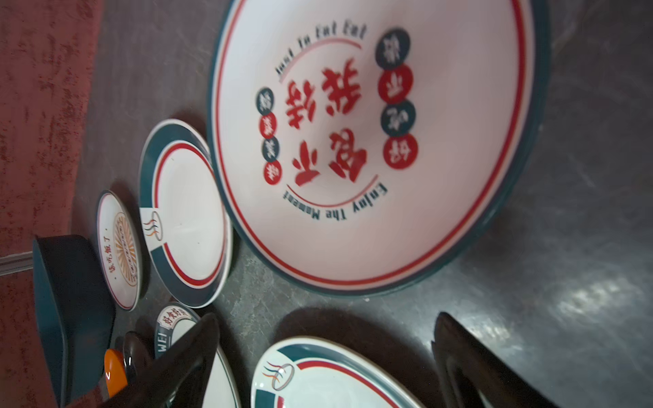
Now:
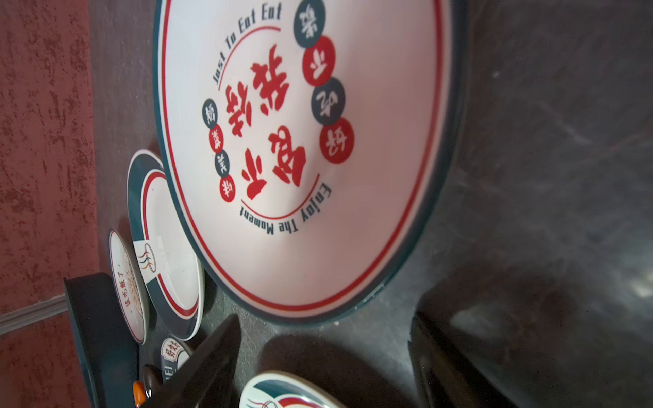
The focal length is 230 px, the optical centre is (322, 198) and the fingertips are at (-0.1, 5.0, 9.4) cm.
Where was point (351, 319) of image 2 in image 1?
[383, 297]
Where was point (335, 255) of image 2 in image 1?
[383, 242]
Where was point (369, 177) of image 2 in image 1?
[429, 183]
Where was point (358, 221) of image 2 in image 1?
[412, 217]
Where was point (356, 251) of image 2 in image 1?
[406, 241]
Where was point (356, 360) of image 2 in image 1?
[380, 330]
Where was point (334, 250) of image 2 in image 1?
[382, 238]
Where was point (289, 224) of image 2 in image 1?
[338, 213]
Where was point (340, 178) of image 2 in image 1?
[399, 182]
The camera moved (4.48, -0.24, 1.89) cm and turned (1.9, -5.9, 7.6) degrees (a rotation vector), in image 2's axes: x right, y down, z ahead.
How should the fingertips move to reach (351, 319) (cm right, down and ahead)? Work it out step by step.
In image 1: (383, 297)
Lens distortion: small
Corrected for the turn = (383, 297) rotated by (-1.9, 5.9, -7.6) degrees = (424, 299)
Disparity in x = 424 − 351 = 73 px
Pixels from centre = 424 − 322 = 102 px
Depth = (focal length × move right − pixels from centre × move ahead) ÷ disparity = (230 × 4.48 − 102 × 1.89) ÷ 73 = (1030.4 − 192.78) ÷ 73 = 837.62 ÷ 73 = 11.5 cm
Right of the camera ≈ 1.5 cm
Down from the camera ≈ 5.7 cm
Offset = (right, down, depth) − fingertips = (1.5, 5.7, 11.5) − (-0.1, 5.0, 9.4) = (1.6, 0.7, 2.1) cm
Between the fingers? no
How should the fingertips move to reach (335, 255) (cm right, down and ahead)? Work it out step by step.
In image 1: (383, 242)
Lens distortion: small
Corrected for the turn = (383, 242) rotated by (-1.9, 5.9, -7.6) degrees = (416, 241)
Disparity in x = 416 − 335 = 81 px
Pixels from centre = 416 − 322 = 94 px
Depth = (focal length × move right − pixels from centre × move ahead) ÷ disparity = (230 × 4.48 − 94 × 1.89) ÷ 81 = (1030.4 − 177.66) ÷ 81 = 852.74 ÷ 81 = 10.5 cm
Right of the camera = (x − centre x) × depth ÷ focal length = (335 − 322) × 10.5 ÷ 230 = 0.6 cm
Down from the camera = (y − centre y) × depth ÷ focal length = (255 − 198) × 10.5 ÷ 230 = 2.6 cm
Offset = (right, down, depth) − fingertips = (0.6, 2.6, 10.5) − (-0.1, 5.0, 9.4) = (0.7, -2.4, 1.1) cm
Between the fingers? no
